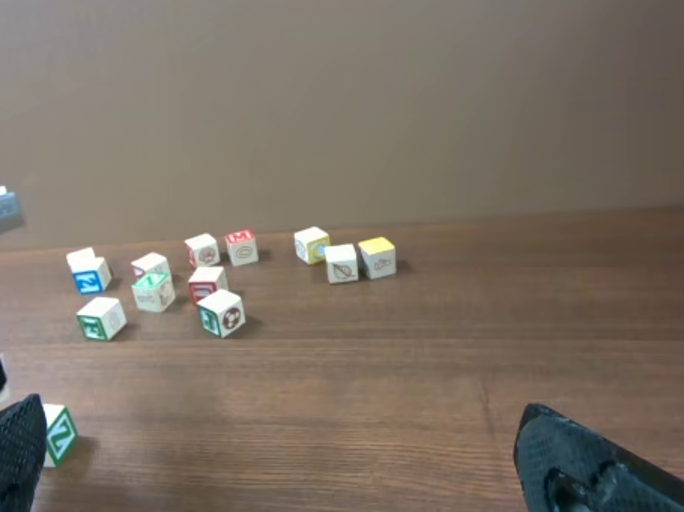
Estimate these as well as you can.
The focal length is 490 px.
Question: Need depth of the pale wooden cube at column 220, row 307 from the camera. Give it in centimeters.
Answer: Around 44.2 centimeters.

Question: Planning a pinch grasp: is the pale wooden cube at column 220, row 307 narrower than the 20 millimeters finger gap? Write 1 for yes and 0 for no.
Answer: 0

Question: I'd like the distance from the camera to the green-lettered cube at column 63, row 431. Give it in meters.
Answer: About 0.339 meters from the camera.

